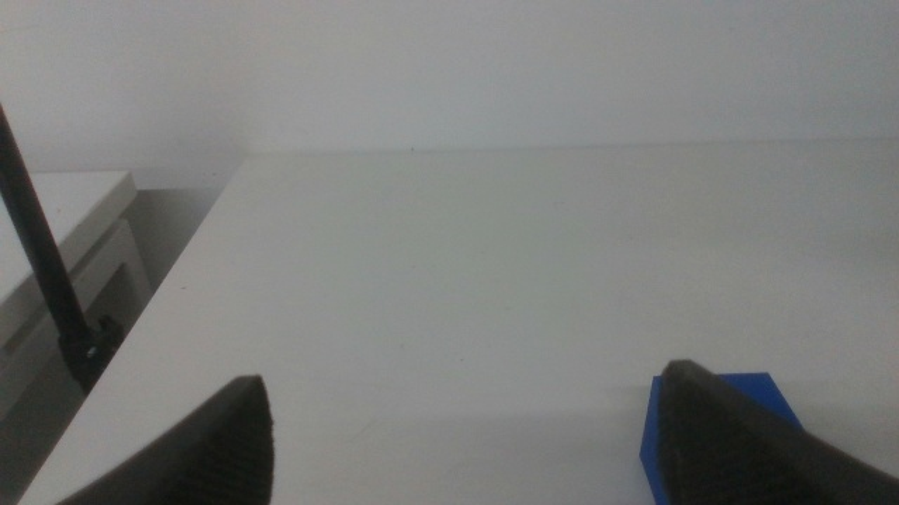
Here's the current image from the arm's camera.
gripper to the dark rod: go left or go right?
Answer: Left.
How far does the camera sit from the dark rod?
Answer: 39.9 cm.
